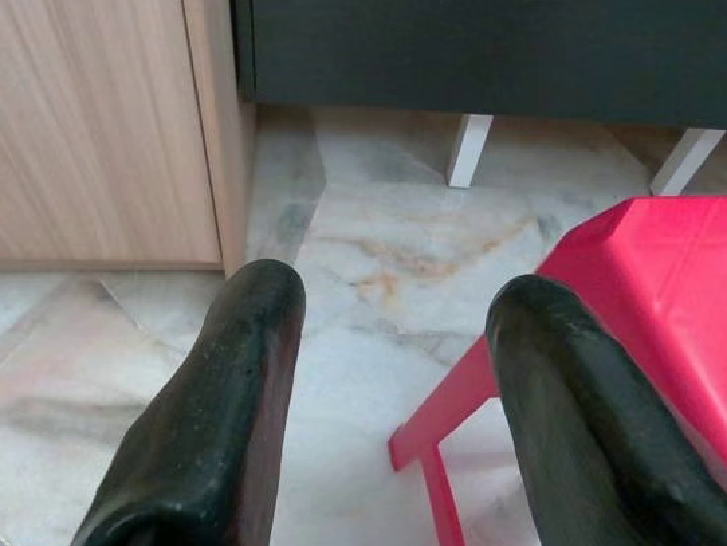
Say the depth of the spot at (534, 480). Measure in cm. 8.6
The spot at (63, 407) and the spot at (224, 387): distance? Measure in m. 0.679
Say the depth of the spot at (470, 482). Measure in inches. 24.7
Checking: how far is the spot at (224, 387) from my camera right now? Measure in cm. 6.3
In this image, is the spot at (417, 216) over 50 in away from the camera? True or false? false
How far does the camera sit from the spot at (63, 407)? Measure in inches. 24.9
